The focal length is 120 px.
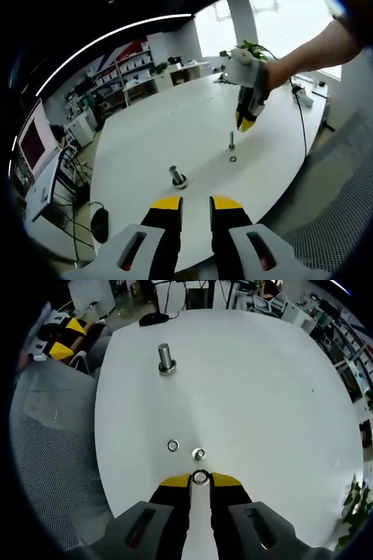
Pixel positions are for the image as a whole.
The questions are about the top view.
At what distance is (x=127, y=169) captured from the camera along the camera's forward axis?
1.249 feet

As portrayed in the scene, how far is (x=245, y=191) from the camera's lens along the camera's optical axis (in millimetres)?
250

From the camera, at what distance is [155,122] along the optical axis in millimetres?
597

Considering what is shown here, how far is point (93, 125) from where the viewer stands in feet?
9.11

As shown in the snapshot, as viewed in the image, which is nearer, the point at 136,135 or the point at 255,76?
the point at 255,76

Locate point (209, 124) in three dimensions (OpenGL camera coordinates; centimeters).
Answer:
(6.0, 7.2, -48.4)

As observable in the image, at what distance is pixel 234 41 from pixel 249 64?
3285 millimetres

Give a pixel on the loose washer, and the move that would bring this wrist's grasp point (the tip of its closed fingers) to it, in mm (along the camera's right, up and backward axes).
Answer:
(233, 158), offset (111, 3, -205)

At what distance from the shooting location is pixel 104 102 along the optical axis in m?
3.32

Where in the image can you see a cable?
(301, 117)

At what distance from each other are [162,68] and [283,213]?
355.6cm

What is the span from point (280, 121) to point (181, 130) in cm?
41.3

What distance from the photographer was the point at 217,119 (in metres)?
0.50

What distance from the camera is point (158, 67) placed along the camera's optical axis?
2.81 m

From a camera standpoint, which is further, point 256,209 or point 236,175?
point 236,175

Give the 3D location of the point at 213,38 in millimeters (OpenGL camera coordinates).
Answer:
(561, 3024, -2618)

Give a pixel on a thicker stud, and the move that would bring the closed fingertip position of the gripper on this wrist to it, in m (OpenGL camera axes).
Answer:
[178,175], offset (-0.034, -0.023, -0.147)

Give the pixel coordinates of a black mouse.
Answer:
[100, 224]

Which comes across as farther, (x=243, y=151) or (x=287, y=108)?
(x=287, y=108)

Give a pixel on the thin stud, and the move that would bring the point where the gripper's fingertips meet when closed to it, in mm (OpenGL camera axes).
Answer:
[231, 140], offset (110, 55, -220)

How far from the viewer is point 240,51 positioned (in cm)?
16.5

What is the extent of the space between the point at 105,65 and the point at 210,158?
5.65 metres

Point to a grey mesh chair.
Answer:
(344, 221)
